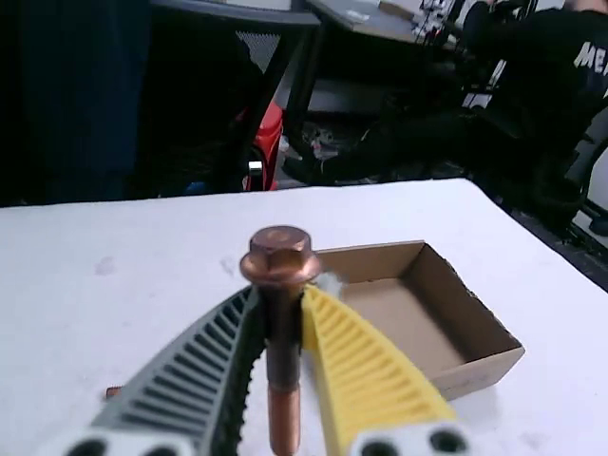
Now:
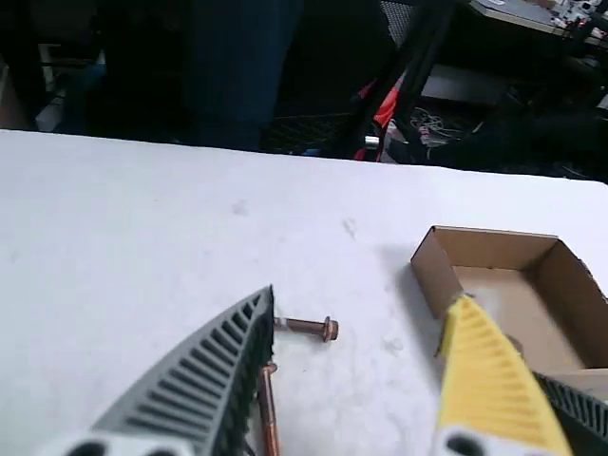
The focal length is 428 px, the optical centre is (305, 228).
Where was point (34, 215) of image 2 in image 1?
out of view
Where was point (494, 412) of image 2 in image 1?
on the gripper
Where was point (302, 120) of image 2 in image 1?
[176, 156]
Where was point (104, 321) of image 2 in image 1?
out of view
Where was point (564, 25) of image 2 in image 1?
[424, 34]
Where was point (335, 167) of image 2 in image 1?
[210, 204]
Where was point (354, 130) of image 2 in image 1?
[236, 158]
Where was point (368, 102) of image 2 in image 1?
[246, 127]
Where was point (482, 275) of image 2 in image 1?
[362, 289]
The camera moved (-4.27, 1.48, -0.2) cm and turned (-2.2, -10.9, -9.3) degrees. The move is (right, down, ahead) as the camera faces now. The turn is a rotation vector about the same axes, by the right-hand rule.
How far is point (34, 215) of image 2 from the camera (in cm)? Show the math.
Same point in image 1: out of view, so can't triangulate
Depth by eye: about 34.8 cm
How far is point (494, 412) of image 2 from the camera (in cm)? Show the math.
Same point in image 1: it moves with the camera, so can't triangulate
Depth by eye: about 8.6 cm
